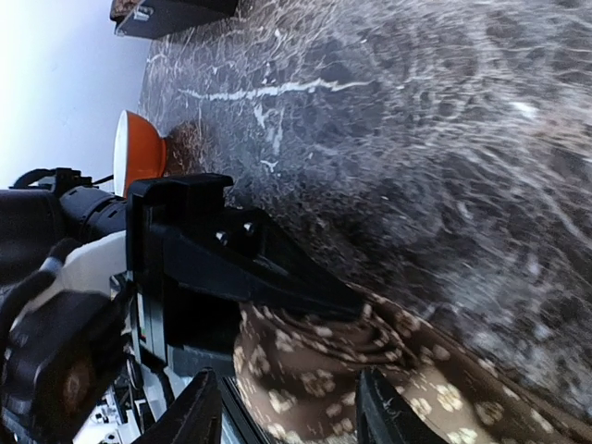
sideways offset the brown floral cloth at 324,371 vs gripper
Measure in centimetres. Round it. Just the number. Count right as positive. 1
